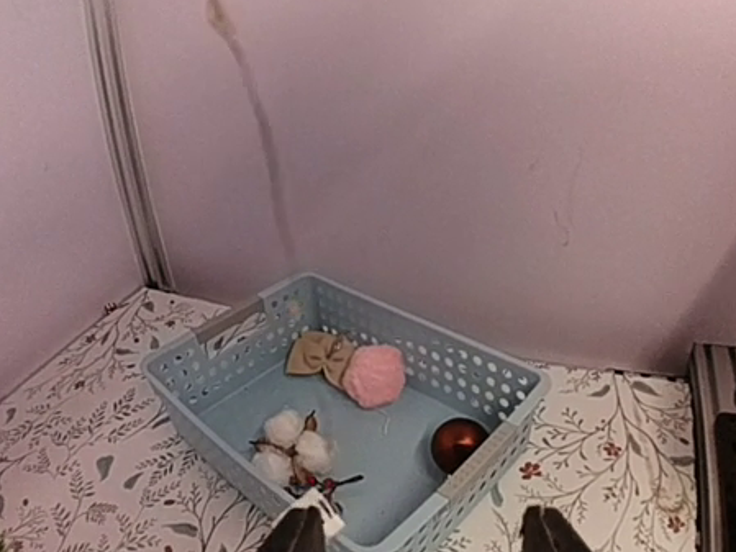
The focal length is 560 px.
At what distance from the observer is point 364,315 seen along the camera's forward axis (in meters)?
0.548

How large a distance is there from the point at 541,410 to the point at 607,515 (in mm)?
130

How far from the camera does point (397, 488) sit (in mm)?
430

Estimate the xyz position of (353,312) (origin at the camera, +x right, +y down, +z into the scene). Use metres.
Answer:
(-0.015, 0.036, 0.560)

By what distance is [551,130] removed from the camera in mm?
499

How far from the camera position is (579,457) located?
437 millimetres

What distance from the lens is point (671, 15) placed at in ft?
1.315

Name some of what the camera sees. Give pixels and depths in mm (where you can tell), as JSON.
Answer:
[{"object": "cotton sprig", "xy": [294, 438], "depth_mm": 450}, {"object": "pink pompom", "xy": [372, 374], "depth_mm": 504}, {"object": "red ball", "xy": [461, 444]}, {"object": "tan bow", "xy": [315, 351], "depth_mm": 568}, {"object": "blue basket", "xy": [443, 334], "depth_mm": 482}]

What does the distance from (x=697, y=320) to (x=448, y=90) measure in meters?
0.360

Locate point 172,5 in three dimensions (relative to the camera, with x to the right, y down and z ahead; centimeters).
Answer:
(-24.2, -32.0, 59.4)

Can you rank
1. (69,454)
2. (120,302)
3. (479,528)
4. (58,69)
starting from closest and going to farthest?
1. (479,528)
2. (69,454)
3. (58,69)
4. (120,302)

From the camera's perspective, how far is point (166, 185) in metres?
0.735

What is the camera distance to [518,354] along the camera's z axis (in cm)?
64.2

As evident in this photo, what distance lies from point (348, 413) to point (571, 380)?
0.221m

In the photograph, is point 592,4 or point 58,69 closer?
point 592,4

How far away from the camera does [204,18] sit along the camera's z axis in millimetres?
588

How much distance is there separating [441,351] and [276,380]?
0.179 meters
